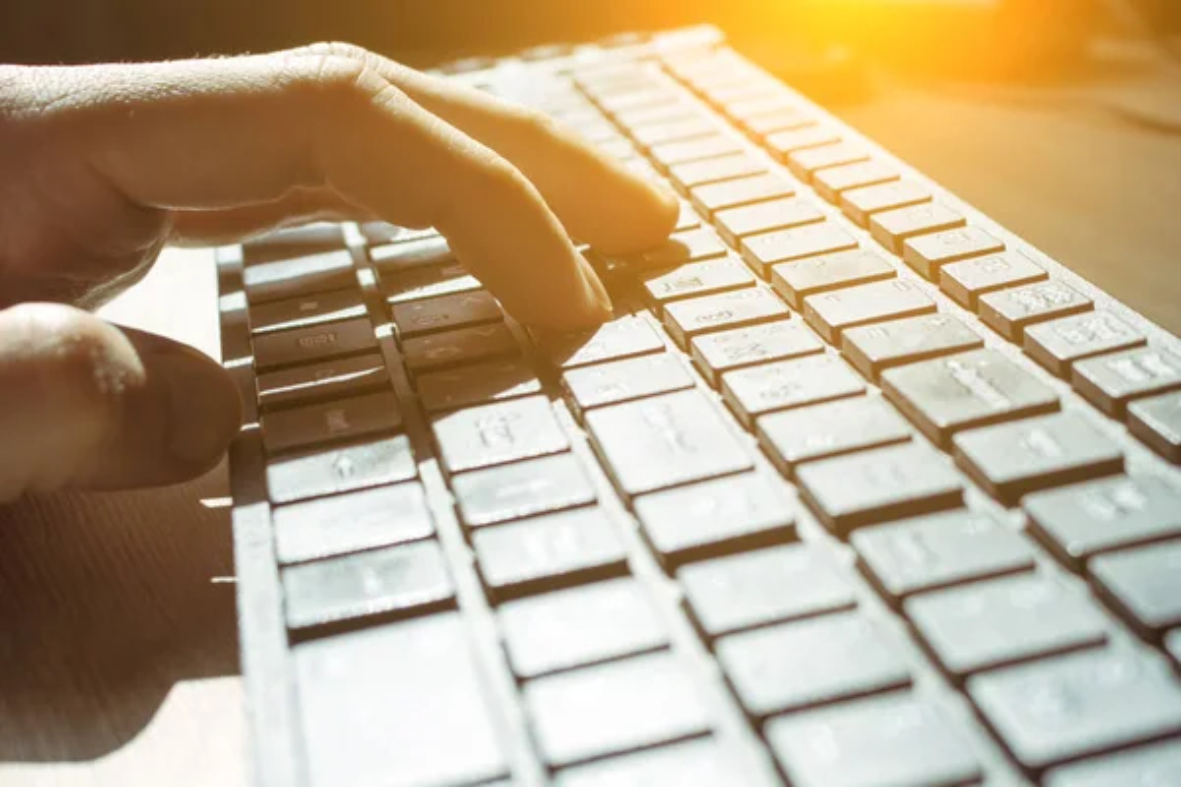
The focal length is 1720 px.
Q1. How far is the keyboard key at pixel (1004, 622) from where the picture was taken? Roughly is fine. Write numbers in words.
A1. fourteen centimetres

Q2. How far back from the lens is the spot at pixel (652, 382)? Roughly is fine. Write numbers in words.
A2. seventeen centimetres

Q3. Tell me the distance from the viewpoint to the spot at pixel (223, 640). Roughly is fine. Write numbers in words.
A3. sixteen centimetres

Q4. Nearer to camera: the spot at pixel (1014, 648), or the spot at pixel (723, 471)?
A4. the spot at pixel (1014, 648)

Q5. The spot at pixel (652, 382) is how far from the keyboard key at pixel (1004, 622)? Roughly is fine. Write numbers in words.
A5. five centimetres

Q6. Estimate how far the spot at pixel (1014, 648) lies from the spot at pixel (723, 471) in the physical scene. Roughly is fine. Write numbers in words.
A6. three centimetres

